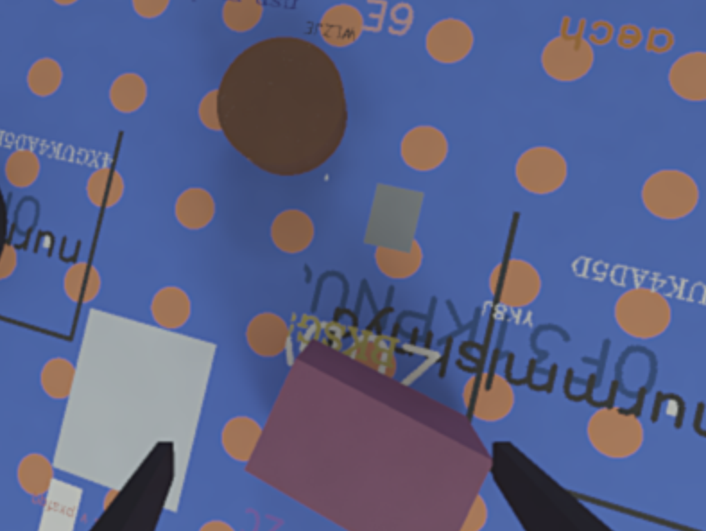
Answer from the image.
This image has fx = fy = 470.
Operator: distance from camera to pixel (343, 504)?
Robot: 19 centimetres.
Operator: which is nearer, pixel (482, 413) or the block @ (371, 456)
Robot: The block @ (371, 456).
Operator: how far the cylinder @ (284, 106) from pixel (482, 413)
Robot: 17 centimetres.
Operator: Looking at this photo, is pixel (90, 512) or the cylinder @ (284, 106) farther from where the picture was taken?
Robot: Pixel (90, 512).
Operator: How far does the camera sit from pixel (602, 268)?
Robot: 23 centimetres.
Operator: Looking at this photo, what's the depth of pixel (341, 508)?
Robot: 19 centimetres.
